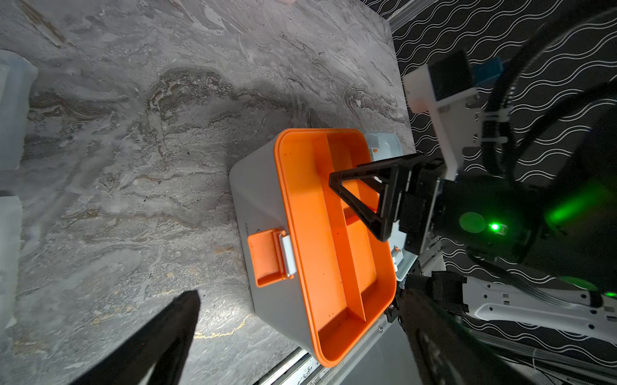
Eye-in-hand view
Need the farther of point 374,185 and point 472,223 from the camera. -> point 374,185
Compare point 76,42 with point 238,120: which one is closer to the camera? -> point 76,42
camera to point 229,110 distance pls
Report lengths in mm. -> 313
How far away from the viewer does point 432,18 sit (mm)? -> 708
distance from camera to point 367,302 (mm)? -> 274
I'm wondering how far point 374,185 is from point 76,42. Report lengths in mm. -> 341
